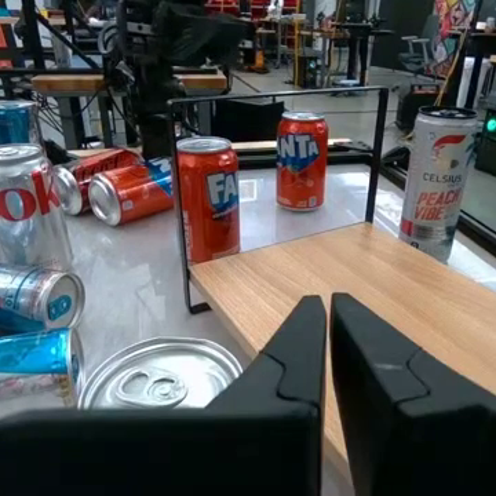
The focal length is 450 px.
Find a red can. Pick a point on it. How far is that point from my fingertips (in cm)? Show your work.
Where the fingertips would meet: pixel (323, 325), depth ≈ 10.9 cm
Red can: pixel (303, 131), depth ≈ 55.7 cm
Forward = object depth − fingertip depth = 55.7 − 10.9 = 44.8 cm
Right of the fingertips ≈ 1.9 cm
Down from the fingertips ≈ -16.3 cm
Distance = √(forward² + right² + down²) = √(44.8² + 1.9² + (-16.3)²) = 47.7 cm
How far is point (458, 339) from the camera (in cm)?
29.9
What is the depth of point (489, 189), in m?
3.45
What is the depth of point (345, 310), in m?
0.10
